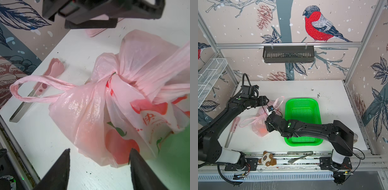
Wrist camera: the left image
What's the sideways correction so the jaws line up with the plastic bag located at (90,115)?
0.01 metres left.
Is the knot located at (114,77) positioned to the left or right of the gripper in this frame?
Right.
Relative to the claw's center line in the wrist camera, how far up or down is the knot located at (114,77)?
0.04 metres up.
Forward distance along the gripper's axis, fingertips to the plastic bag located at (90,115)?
Roughly 0.05 metres.
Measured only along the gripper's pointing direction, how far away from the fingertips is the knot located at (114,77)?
Roughly 0.06 metres.
